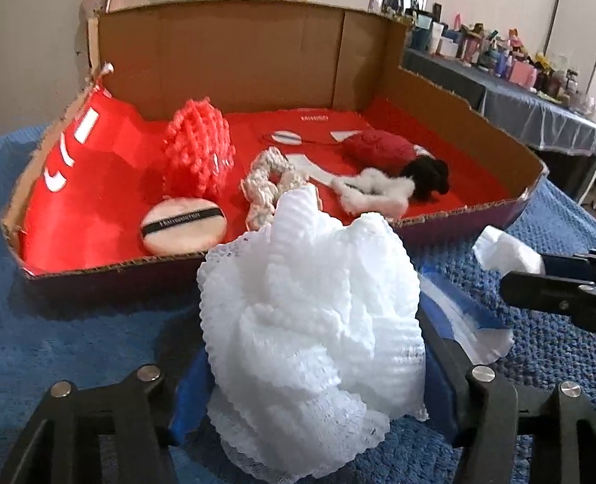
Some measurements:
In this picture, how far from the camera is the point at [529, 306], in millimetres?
Approx. 131 millimetres
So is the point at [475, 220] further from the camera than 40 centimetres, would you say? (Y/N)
N
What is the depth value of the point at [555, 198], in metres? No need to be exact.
Approx. 0.30 metres
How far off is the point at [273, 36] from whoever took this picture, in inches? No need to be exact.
Approx. 12 inches
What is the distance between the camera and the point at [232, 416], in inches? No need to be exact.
Approx. 4 inches
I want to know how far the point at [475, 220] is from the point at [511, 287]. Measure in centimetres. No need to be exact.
Approx. 7 centimetres
